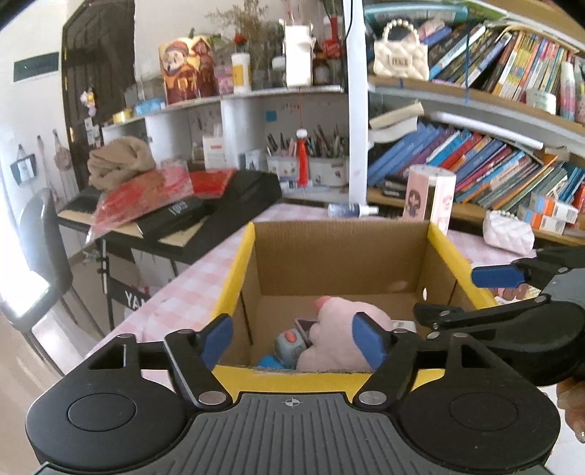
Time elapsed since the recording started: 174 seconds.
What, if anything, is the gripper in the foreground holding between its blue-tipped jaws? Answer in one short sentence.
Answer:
It does not appear to be holding anything.
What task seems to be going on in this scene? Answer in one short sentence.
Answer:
Grippers seem to be being used to move items into or out of an open box.
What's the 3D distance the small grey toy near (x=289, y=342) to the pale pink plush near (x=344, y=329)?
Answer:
~7.0 cm
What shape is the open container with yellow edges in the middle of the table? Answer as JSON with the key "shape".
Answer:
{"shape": "rectangular"}
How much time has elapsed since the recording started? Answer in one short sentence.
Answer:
174 seconds have elapsed since the recording started.
